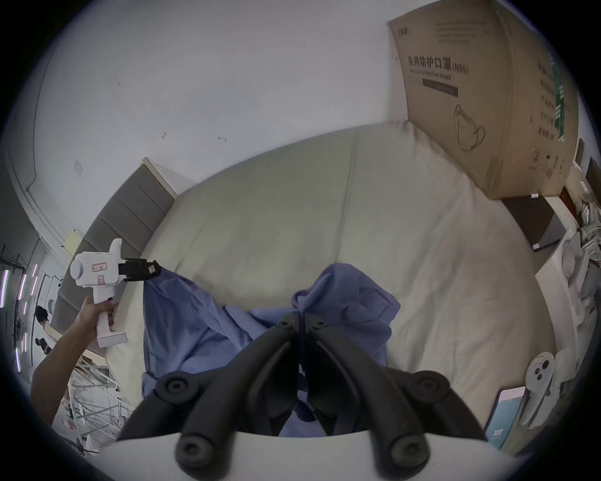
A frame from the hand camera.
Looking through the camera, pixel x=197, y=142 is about 78 centimetres away.
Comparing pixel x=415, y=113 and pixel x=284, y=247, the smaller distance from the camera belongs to pixel x=284, y=247.
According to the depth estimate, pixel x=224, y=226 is 52 centimetres from the camera.
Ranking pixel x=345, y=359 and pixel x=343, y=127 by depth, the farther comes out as pixel x=343, y=127.
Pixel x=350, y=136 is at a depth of 62 centimetres.
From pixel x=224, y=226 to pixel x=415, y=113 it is 87 centimetres.
